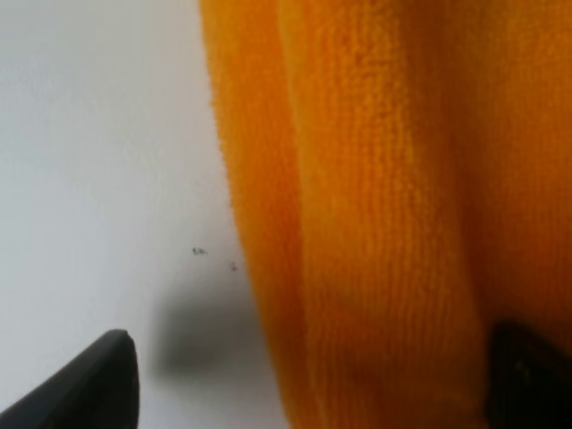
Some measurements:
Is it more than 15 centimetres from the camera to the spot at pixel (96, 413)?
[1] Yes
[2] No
2
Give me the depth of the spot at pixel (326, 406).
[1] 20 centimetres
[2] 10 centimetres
2
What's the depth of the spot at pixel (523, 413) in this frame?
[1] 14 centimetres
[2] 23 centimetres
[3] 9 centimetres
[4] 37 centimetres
3
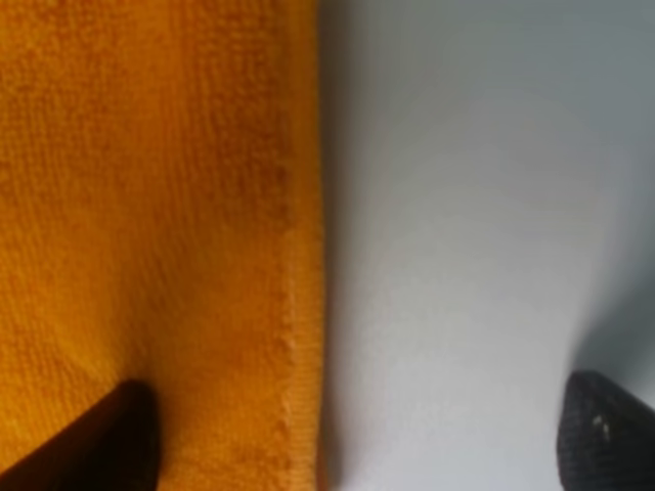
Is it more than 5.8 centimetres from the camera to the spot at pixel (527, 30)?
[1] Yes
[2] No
1
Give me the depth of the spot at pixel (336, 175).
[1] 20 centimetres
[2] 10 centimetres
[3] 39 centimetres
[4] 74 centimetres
2
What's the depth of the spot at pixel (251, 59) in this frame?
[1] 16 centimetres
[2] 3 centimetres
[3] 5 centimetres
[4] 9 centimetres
4
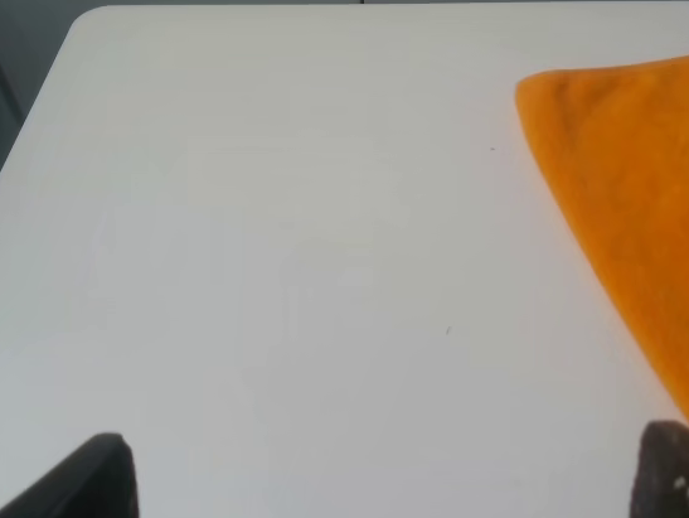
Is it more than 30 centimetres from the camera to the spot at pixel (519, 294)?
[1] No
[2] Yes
2
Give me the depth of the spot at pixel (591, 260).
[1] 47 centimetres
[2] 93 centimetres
1
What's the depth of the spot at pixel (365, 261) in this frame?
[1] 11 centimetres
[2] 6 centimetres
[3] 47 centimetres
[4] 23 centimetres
3
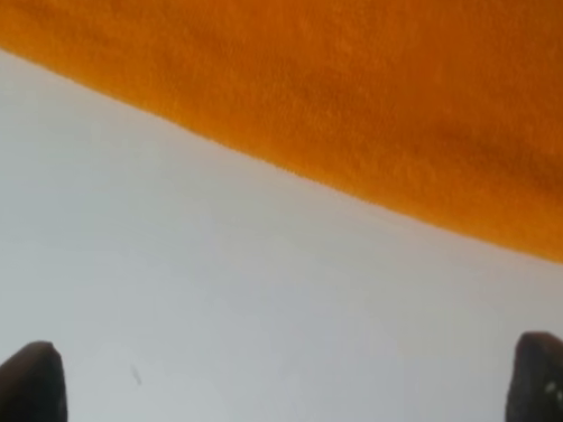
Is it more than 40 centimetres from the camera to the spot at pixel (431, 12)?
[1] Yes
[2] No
2
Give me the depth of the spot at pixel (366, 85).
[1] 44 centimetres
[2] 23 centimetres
2
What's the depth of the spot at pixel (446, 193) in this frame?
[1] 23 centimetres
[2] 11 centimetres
1
